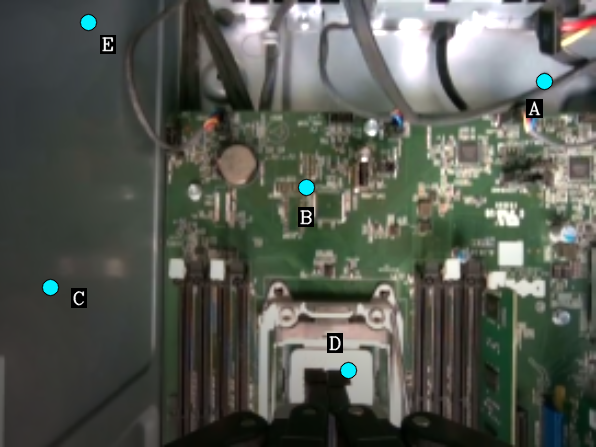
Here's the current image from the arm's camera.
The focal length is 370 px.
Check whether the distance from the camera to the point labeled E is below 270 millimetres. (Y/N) Y.
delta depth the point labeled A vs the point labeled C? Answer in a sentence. Taking the point labeled C as the reference, the point labeled A is farther away by 91 millimetres.
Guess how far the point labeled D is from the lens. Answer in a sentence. The distance from the camera to the point labeled D is 185 millimetres.
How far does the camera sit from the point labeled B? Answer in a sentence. The point labeled B has a depth from the camera of 196 millimetres.
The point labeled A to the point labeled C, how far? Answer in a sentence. Taking depth into account, the point labeled A and the point labeled C are 257 millimetres apart.
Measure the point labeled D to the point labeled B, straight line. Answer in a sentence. The direct distance between the point labeled D and the point labeled B works out to 96 millimetres.
